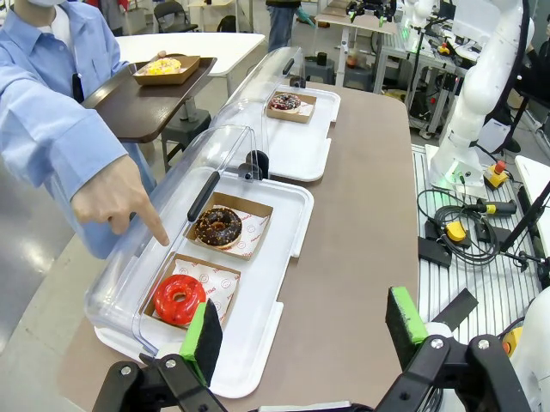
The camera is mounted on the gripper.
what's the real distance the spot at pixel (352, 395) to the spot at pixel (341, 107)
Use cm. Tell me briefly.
Straight line: 84.6 centimetres.
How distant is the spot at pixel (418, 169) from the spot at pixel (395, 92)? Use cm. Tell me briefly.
About 202.3 centimetres.
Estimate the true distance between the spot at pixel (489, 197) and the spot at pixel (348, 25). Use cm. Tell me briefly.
Roughly 161.7 centimetres in a straight line.
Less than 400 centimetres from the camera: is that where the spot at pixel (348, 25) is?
Yes
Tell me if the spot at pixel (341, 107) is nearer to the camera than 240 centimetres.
Yes
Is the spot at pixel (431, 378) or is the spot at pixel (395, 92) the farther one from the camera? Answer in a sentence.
The spot at pixel (395, 92) is the more distant one.
